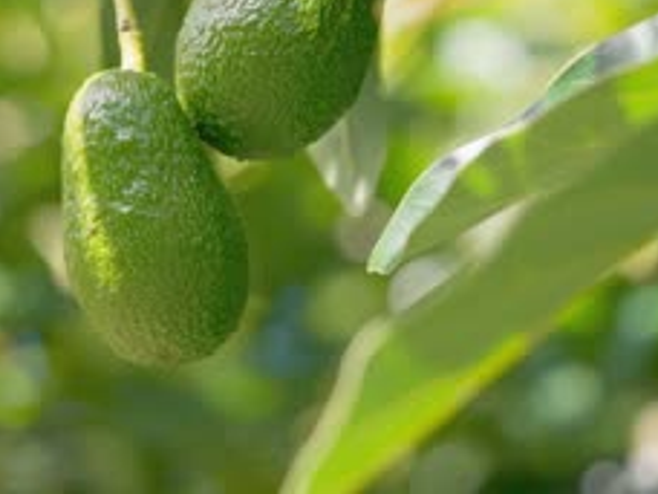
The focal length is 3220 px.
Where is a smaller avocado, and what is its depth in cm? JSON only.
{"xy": [148, 223], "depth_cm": 111.6}
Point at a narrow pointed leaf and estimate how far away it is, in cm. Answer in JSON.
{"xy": [572, 122], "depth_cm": 92.1}
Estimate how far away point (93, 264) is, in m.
1.117
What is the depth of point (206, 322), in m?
1.123
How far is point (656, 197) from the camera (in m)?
0.860
